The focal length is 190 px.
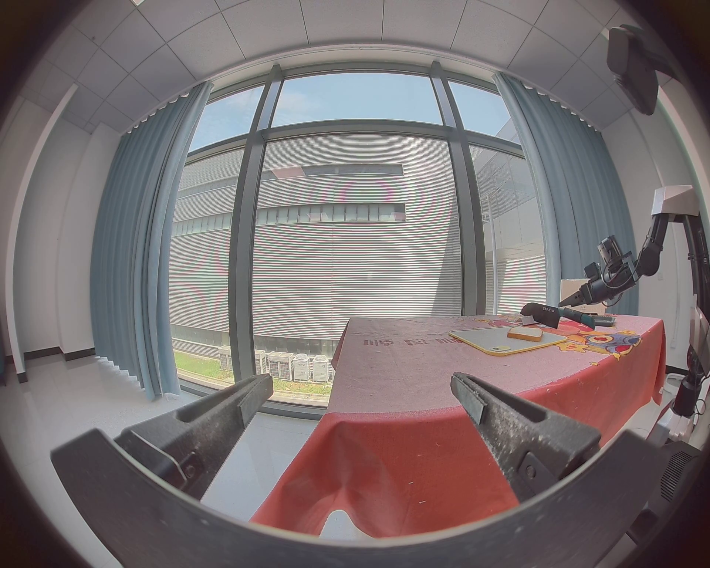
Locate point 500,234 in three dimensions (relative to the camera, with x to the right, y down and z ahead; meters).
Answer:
(1.029, -0.340, 1.127)

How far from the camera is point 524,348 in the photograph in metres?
0.29

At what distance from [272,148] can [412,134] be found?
105.0cm

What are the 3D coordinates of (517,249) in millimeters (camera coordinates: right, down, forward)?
(1179, -246, 1119)

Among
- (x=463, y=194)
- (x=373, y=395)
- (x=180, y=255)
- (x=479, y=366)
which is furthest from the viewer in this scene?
(x=180, y=255)

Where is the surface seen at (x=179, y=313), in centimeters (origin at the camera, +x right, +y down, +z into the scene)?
(-143.0, 24.9, 122.7)

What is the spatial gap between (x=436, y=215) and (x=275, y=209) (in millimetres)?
1081

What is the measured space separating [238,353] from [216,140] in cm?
173.1

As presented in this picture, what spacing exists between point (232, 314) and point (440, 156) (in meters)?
1.77

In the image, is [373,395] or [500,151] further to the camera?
[500,151]

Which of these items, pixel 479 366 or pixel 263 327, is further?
pixel 263 327

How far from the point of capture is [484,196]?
1.14 m

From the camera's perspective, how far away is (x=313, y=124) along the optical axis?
1.14 metres

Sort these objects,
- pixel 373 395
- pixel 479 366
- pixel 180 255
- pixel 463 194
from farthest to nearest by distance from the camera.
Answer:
pixel 180 255, pixel 463 194, pixel 479 366, pixel 373 395

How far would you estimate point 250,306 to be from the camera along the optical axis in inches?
46.90

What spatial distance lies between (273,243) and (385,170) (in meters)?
0.91

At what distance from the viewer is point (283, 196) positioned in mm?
1213

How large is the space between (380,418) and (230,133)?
79.18 inches

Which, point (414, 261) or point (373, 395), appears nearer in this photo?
point (373, 395)

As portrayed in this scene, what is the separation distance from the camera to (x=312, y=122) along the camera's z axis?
114.6 centimetres

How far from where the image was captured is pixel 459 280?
116.2 centimetres

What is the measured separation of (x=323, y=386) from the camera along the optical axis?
3.927ft

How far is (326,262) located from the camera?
119.9 centimetres
